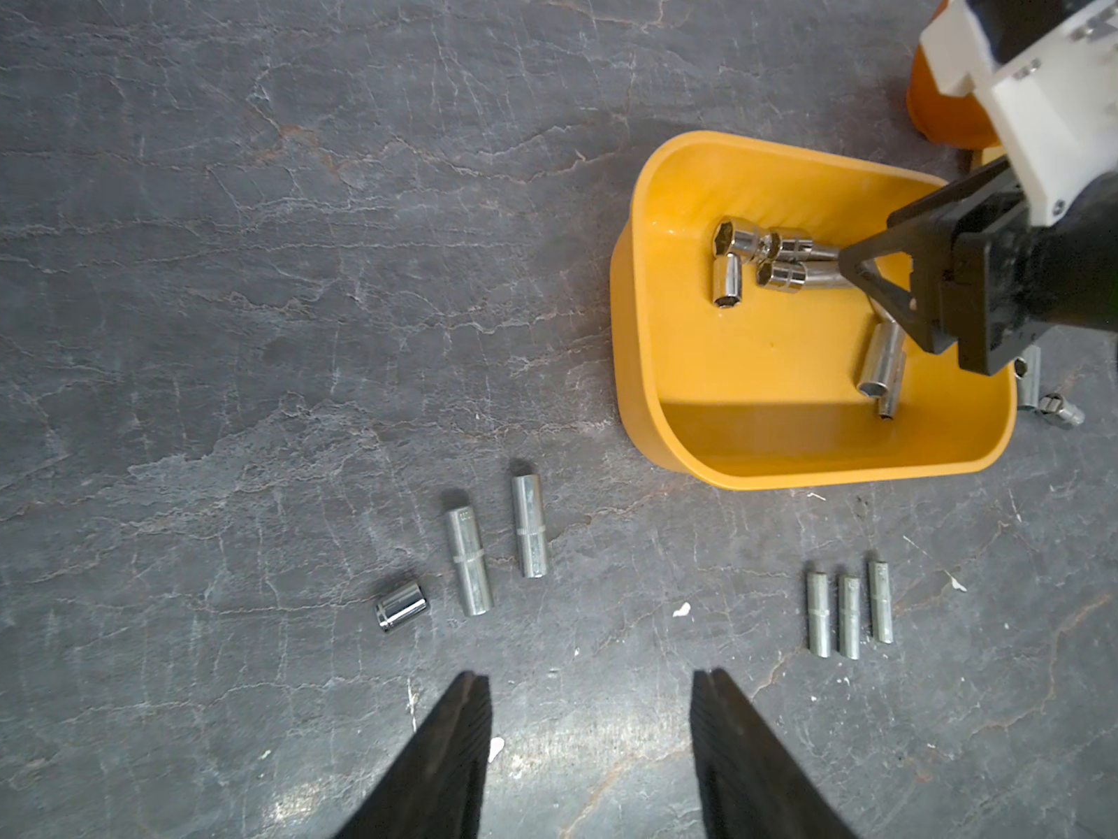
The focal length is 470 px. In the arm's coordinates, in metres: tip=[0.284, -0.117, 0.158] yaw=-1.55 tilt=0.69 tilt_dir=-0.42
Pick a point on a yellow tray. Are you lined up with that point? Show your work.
Yellow tray: pixel (745, 409)
Where the gripper would land if it went straight down: (492, 577)
Gap right in the picture ≈ 0.155 m
Gap up in the picture ≈ 0.086 m
Picture right, in the arm's axes = (cos(yaw), sin(yaw)) = (cos(-1.55), sin(-1.55)) = (0.021, -1.000)
Picture up, in the arm's axes = (-sin(yaw), cos(yaw)) = (1.000, 0.021)
Move = gap right × picture right + gap up × picture up = 0.155 × (0.021, -1.000) + 0.086 × (1.000, 0.021) = (0.089, -0.153) m
New position = tip + move = (0.284, -0.117) + (0.089, -0.153) = (0.373, -0.270) m
Length of the move = √(0.089² + (-0.153)²) = 0.177 m
Lined up (within 0.02 m)? 0.177 ≥ 0.02, so no
